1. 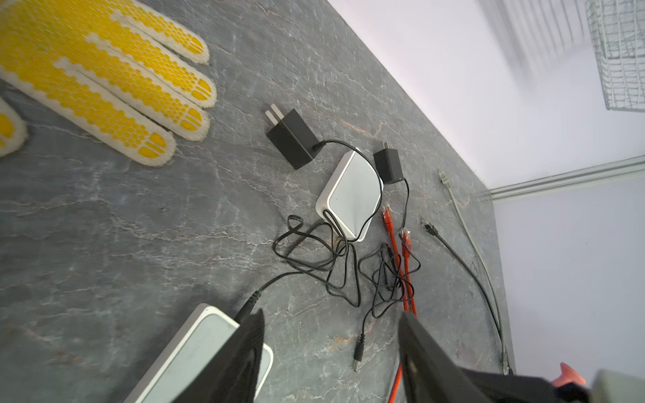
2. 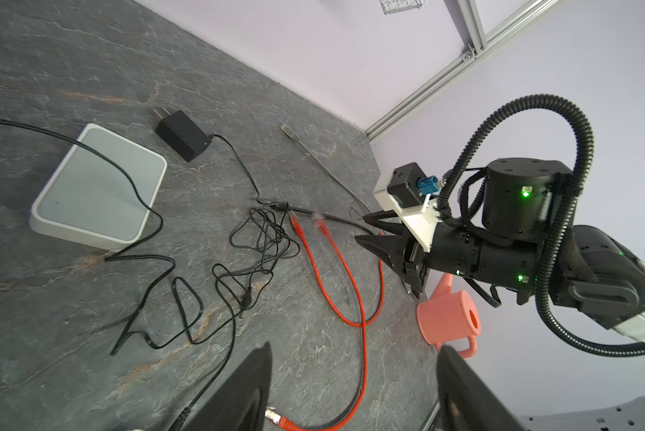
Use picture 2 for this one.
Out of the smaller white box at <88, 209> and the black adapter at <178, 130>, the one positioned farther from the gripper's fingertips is the black adapter.
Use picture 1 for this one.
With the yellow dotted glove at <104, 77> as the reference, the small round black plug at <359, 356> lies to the right in the picture.
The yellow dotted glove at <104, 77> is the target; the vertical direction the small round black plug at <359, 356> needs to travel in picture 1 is up.
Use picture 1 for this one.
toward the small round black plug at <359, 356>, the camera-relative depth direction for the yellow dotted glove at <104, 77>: farther
